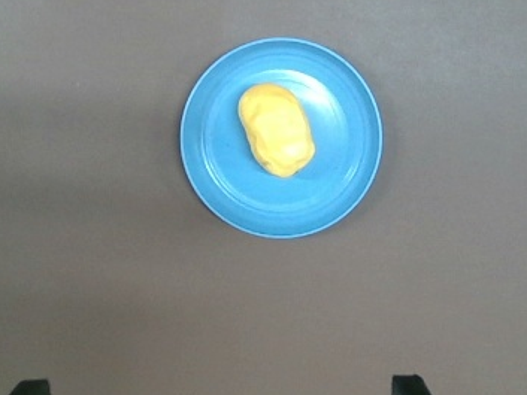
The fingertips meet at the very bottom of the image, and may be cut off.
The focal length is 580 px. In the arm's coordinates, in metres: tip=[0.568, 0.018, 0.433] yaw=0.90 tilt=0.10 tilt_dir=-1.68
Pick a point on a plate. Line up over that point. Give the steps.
Plate: at (259, 203)
Where the gripper would land: (280, 169)
Gap right in the image ~ -0.024 m
Gap up in the image ~ -0.041 m
Image right, in the arm's axes = (cos(yaw), sin(yaw)) = (cos(0.90), sin(0.90)) = (0.622, 0.783)
Image up, in the arm's axes = (-sin(yaw), cos(yaw)) = (-0.783, 0.622)
Move = gap right * image right + gap up * image up = -0.024 * (0.622, 0.783) + (-0.041) * (-0.783, 0.622) = (0.017, -0.044) m
Goal = tip + move = (0.568, 0.018) + (0.017, -0.044) = (0.585, -0.026) m
Length of the move = sqrt(0.017**2 + (-0.044)**2) = 0.047 m
Lined up already (within 0.02 m)? 0.047 >= 0.02, so no
